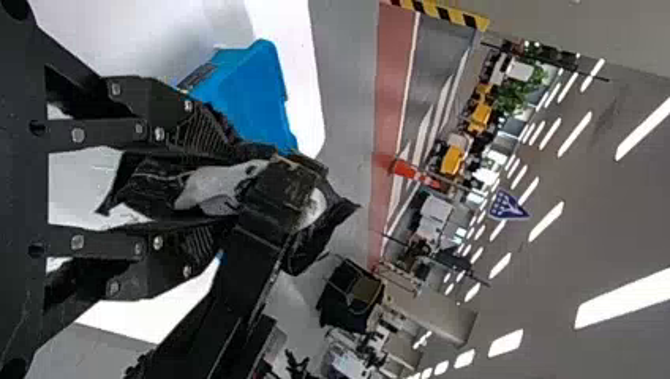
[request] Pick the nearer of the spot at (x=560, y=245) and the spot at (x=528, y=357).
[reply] spot at (x=528, y=357)
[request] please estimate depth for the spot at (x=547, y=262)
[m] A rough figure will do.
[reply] 4.7
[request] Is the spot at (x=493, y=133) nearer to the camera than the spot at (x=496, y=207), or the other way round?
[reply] spot at (x=496, y=207)
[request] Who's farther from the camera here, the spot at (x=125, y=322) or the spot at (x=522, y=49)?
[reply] spot at (x=522, y=49)
